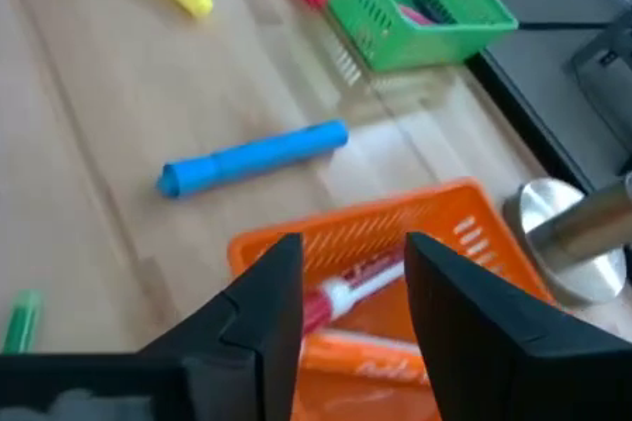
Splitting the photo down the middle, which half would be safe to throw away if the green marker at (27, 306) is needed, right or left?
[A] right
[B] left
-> A
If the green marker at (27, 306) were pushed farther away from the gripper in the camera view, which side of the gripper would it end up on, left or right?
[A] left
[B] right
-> A
